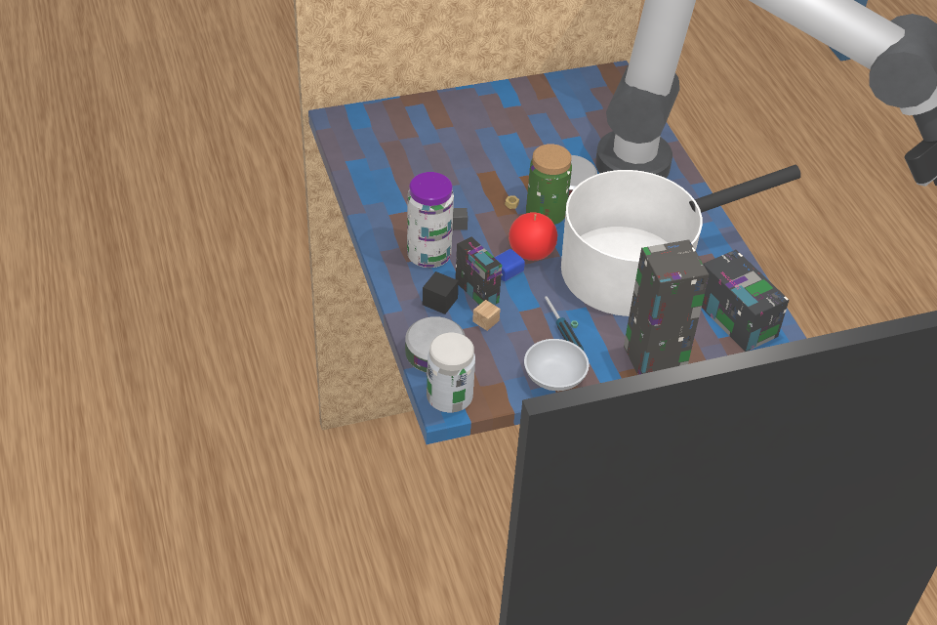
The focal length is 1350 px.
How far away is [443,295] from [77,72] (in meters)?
2.187

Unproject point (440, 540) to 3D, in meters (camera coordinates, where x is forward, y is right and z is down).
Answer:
(2.743, -0.056, 0.461)

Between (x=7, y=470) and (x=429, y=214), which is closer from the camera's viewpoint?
(x=429, y=214)

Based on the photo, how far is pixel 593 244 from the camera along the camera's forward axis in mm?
2097

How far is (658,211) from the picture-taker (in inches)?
82.12

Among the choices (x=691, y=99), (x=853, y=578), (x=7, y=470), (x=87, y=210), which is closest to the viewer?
(x=853, y=578)

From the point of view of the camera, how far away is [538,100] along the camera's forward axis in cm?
235.2

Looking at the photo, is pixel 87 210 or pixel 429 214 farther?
pixel 87 210

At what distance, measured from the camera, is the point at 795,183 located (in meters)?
3.561

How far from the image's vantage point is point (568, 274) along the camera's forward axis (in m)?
2.020

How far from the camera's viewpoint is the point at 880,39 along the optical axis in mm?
1915

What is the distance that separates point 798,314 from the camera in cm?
322.5

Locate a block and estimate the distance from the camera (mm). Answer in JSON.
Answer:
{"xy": [460, 219], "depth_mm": 2096}

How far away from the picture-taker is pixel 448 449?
2904mm

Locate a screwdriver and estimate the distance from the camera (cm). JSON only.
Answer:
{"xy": [564, 327], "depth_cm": 195.7}

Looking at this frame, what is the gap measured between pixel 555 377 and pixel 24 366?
5.161 feet

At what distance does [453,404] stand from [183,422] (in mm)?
1245

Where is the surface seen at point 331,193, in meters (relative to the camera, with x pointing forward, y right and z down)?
(2.456, -0.249, -0.215)

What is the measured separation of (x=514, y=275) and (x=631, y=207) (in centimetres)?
22.0
